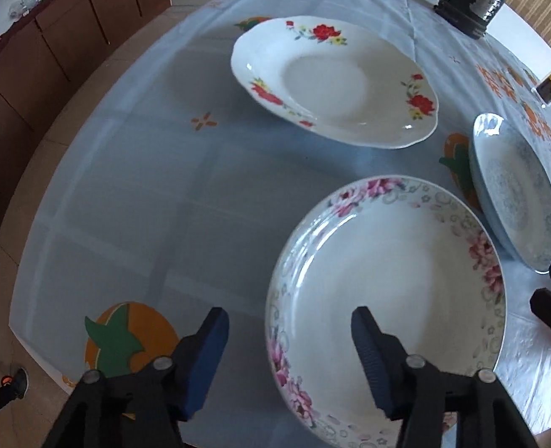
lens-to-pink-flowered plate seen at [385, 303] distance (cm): 14.7
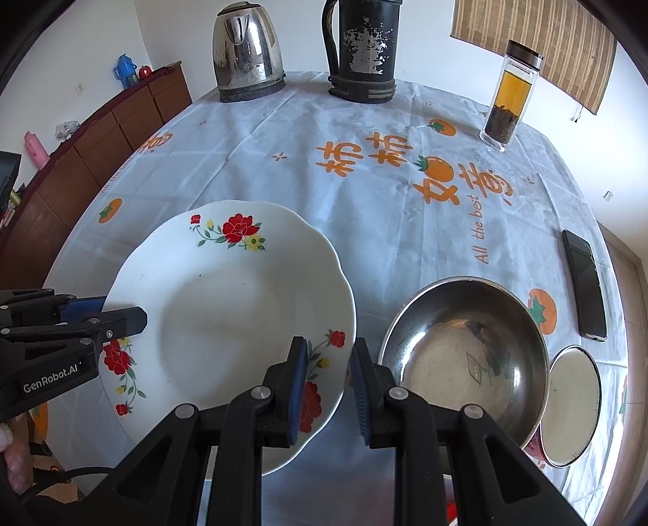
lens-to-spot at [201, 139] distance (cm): 36.9
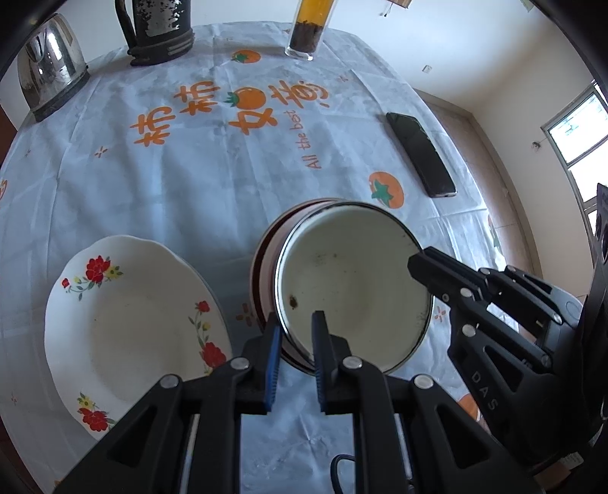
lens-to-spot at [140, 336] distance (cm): 15.7
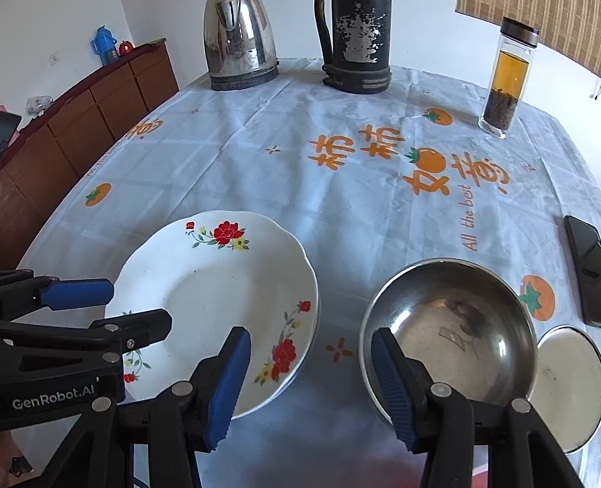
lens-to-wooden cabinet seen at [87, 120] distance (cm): 143.9
